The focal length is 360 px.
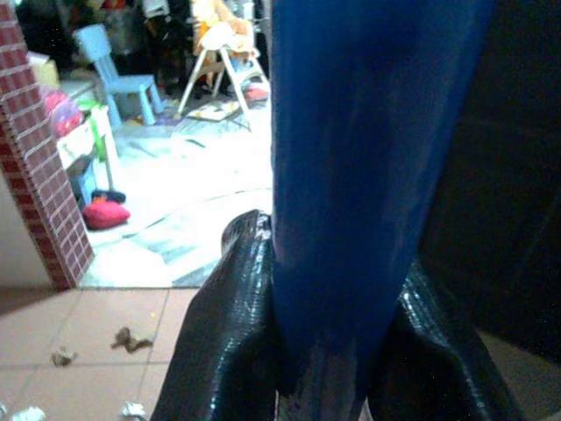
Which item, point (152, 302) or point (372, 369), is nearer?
point (372, 369)

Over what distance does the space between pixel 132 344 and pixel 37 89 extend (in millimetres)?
740

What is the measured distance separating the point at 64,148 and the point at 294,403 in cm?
128.7

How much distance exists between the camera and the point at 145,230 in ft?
4.483

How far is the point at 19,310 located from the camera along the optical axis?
3.444ft

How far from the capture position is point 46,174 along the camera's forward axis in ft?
3.256

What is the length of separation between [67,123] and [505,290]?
1.408 metres

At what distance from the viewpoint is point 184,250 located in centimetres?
126.7

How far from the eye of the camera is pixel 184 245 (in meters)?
1.294

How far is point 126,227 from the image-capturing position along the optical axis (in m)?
1.376

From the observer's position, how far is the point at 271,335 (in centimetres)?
6.0

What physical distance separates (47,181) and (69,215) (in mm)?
144

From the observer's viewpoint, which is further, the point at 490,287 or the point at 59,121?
the point at 59,121

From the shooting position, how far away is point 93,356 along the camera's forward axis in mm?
928

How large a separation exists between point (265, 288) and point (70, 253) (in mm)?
1238

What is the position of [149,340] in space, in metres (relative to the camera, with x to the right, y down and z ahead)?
(-0.358, 0.368, 0.967)

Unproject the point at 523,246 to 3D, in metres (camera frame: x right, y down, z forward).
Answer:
(0.596, 0.100, 0.862)

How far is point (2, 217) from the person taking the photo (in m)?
0.994

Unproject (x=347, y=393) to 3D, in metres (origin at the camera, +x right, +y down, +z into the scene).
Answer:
(0.013, 0.036, 0.067)

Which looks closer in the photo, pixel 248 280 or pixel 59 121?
pixel 248 280

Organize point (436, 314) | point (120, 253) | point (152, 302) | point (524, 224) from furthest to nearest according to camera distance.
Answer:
point (120, 253), point (152, 302), point (524, 224), point (436, 314)

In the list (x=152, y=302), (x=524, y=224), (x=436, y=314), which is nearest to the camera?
(x=436, y=314)

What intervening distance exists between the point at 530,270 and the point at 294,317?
1031mm
